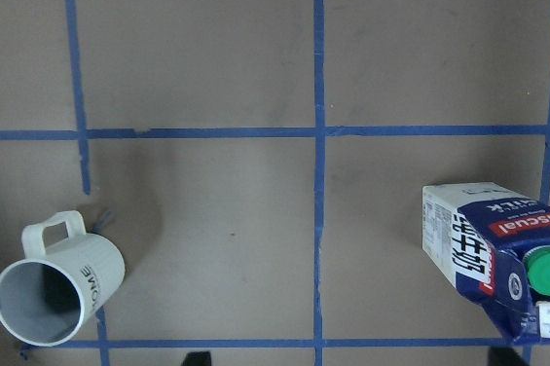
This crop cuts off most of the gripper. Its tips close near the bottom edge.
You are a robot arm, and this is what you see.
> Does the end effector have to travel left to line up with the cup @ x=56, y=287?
Yes.
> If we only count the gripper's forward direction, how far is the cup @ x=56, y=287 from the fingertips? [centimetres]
Approx. 30.7 centimetres.
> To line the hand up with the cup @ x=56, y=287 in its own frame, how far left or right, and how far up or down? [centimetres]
28.2 centimetres to the left; 7.3 centimetres down.
